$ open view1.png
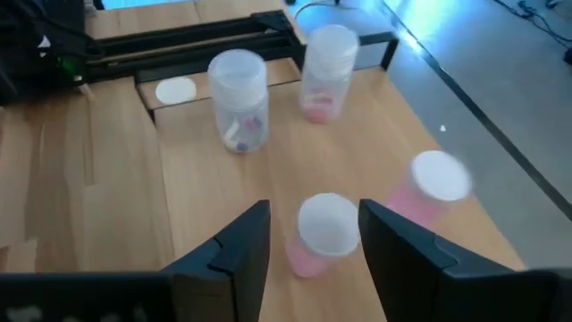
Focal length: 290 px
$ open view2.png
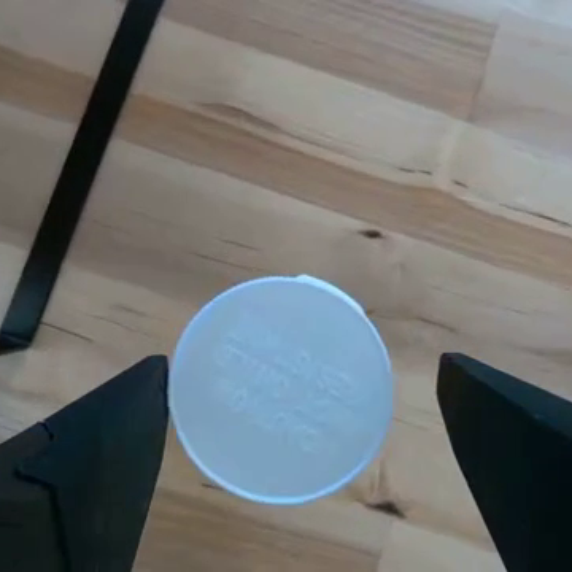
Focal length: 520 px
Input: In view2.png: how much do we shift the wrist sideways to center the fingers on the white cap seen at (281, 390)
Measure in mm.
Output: left 7
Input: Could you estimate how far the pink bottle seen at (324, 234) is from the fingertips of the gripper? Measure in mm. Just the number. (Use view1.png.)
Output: 10
